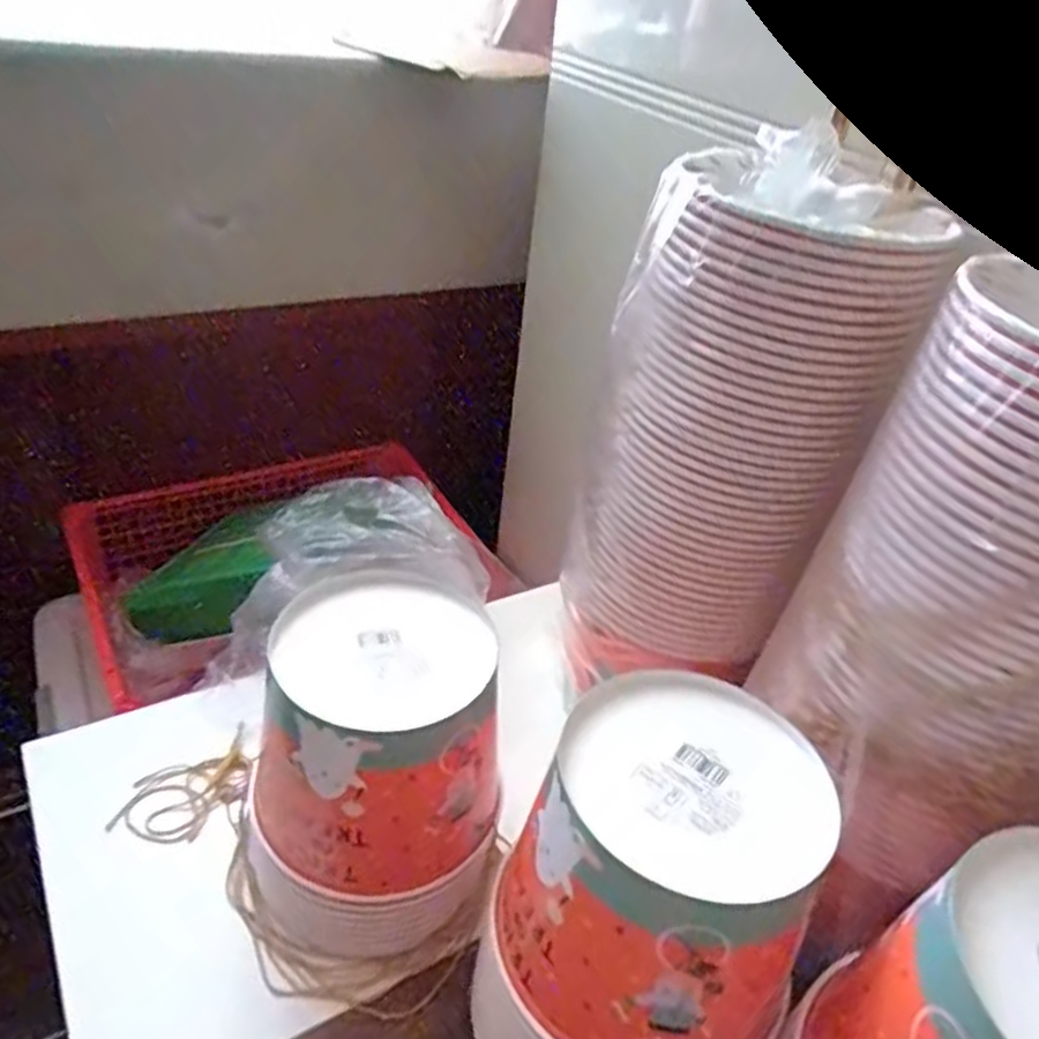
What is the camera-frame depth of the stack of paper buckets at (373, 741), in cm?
49.8
